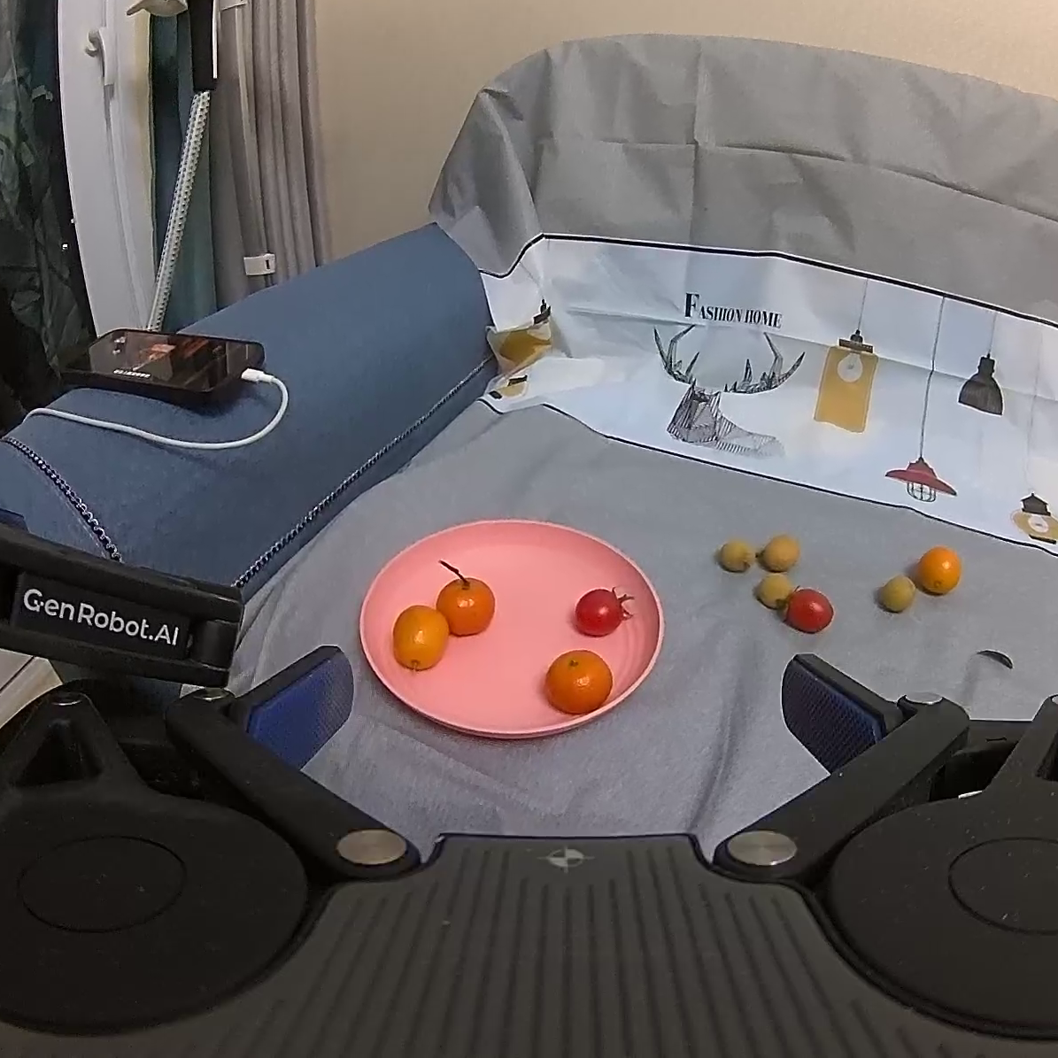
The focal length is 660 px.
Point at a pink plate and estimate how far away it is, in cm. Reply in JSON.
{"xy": [505, 541], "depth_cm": 50.6}
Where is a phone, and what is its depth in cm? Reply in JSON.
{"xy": [164, 361], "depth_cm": 40.0}
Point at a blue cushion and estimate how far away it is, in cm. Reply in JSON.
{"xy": [310, 404], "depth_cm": 47.2}
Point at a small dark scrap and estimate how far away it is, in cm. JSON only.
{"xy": [994, 656], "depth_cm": 42.2}
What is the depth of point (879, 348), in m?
0.68
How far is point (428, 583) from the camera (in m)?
0.46
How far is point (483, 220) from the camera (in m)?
0.76
